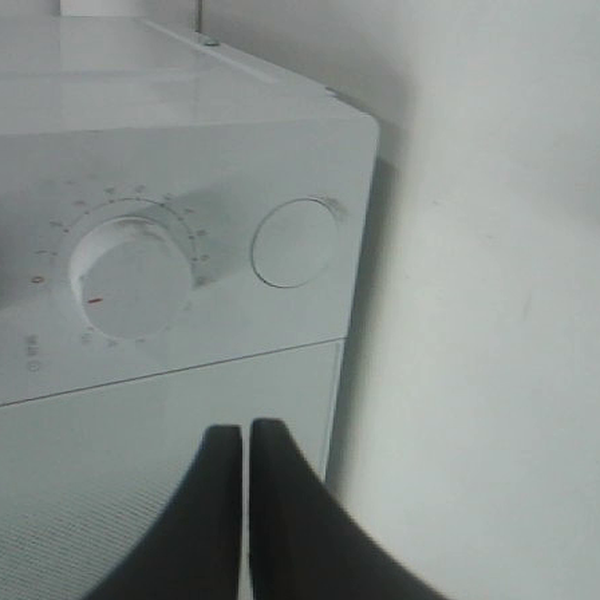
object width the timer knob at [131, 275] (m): 0.04
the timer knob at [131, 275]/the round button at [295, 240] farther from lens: round button
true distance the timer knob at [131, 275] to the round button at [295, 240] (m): 0.06
